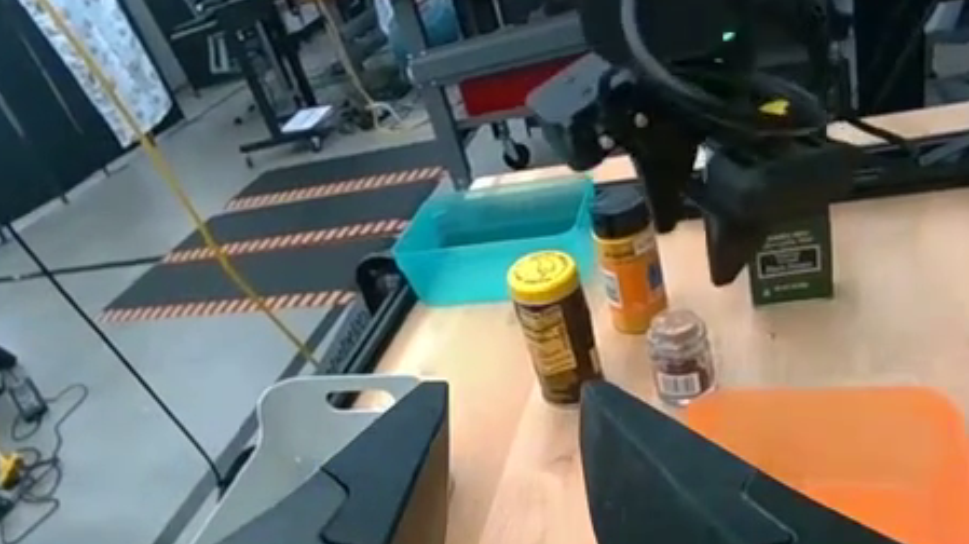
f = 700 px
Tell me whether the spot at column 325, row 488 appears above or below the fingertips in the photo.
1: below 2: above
1

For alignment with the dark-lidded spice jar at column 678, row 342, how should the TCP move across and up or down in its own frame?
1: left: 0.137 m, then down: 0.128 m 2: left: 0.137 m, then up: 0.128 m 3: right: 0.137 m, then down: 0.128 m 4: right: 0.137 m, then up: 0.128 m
3

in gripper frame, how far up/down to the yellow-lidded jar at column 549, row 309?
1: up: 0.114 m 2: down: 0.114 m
2

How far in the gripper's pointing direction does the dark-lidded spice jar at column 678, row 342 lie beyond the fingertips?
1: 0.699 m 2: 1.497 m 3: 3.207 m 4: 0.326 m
4

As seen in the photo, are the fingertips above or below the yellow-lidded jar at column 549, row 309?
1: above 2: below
2

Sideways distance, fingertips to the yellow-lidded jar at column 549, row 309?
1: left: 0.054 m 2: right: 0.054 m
2

